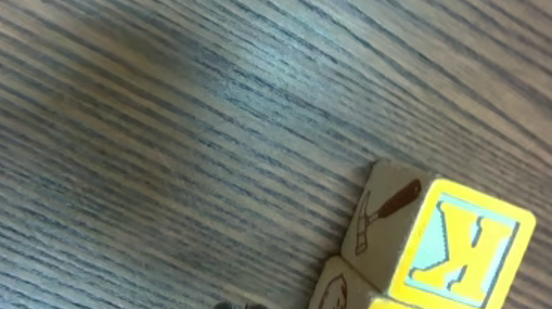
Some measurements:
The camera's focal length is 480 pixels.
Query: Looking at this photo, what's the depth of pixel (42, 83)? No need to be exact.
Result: 12 centimeters.
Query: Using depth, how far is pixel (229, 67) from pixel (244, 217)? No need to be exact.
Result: 4 centimeters.
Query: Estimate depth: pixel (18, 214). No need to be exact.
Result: 12 centimeters.
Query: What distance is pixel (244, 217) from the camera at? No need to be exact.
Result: 13 centimeters.
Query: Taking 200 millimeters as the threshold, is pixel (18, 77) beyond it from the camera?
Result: No.
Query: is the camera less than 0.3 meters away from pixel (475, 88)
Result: Yes.
